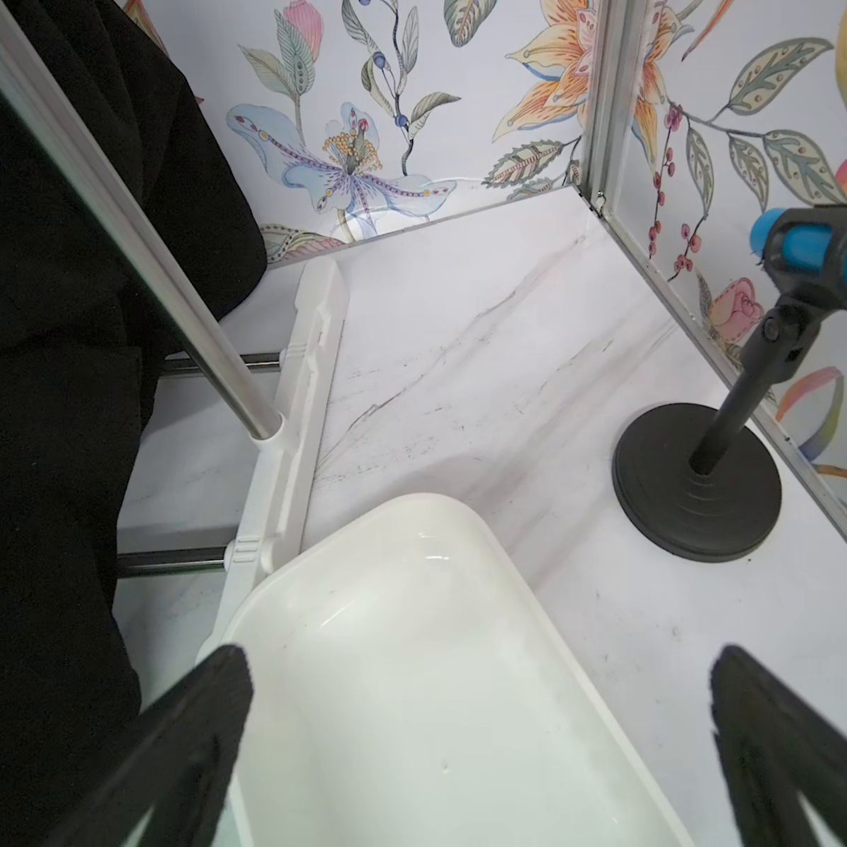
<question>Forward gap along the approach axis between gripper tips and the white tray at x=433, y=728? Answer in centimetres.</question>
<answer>~10.6 cm</answer>
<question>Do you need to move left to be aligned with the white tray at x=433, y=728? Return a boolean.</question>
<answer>True</answer>
